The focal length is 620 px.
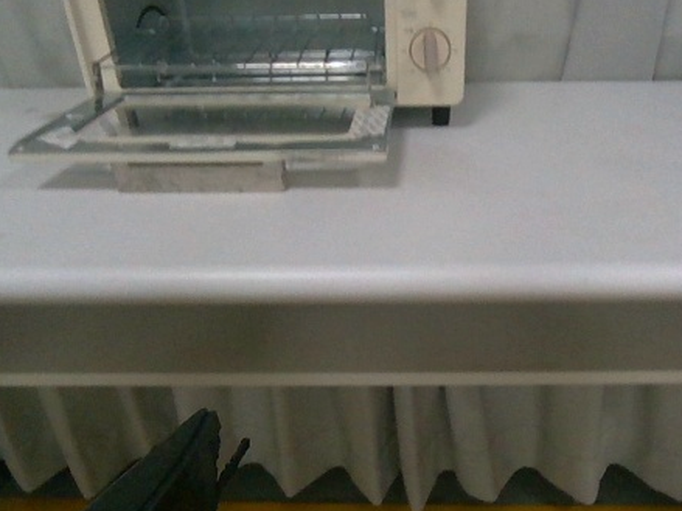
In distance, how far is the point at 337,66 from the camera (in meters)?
0.616

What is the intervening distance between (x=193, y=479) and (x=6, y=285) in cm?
36.2

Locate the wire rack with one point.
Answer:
(232,58)

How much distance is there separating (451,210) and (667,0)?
16.97 inches

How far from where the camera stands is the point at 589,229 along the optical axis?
1.380 ft

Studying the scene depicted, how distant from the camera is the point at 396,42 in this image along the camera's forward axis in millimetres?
558

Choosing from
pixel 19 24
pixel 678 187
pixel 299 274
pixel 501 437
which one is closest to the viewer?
pixel 299 274

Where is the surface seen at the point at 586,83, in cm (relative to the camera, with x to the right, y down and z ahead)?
(30.3, -21.3, 74.4)

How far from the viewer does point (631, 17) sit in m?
0.671

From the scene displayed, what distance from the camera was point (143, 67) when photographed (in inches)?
23.94

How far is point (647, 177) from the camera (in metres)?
0.491

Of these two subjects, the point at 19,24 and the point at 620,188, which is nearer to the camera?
the point at 620,188

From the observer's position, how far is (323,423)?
0.932 m

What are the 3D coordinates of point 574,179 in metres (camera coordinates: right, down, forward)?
(0.191, -0.062, 0.492)

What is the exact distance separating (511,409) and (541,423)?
54 millimetres

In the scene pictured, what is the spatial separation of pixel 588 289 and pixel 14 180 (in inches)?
17.88

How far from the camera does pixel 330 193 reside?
1.571ft

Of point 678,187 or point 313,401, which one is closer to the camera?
point 678,187
